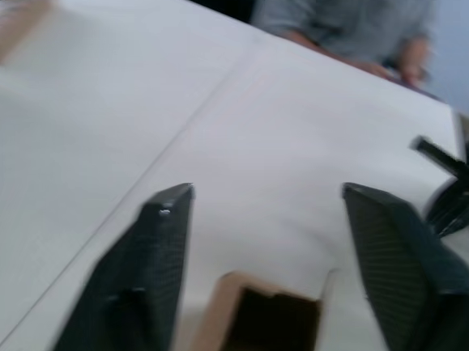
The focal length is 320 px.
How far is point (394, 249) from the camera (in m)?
0.068
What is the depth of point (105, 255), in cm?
6.5
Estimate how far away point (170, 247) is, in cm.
7.2
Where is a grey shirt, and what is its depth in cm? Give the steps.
Location: (361, 17)
Edges: (253, 19), (432, 19)
Apparent size = 432 − 253 = 179 px
True size ≈ 50.7 cm
Depth = focal length × true size / apparent size = 320 × 50.7 / 179 = 90.6 cm
